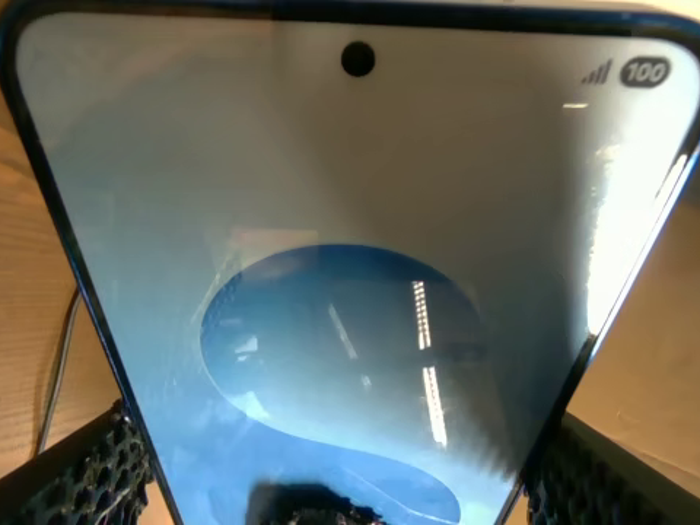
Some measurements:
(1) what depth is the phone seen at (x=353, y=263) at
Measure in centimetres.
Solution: ~7.2 centimetres
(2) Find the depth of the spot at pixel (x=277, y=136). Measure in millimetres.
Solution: ~63 millimetres
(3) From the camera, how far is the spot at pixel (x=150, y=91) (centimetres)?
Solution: ~6.0 centimetres
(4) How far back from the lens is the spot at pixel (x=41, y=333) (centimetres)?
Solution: ~29.3 centimetres
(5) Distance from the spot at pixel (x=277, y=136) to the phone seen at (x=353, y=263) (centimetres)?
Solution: ~2.2 centimetres
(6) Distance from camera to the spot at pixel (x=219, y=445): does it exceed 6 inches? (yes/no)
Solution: No
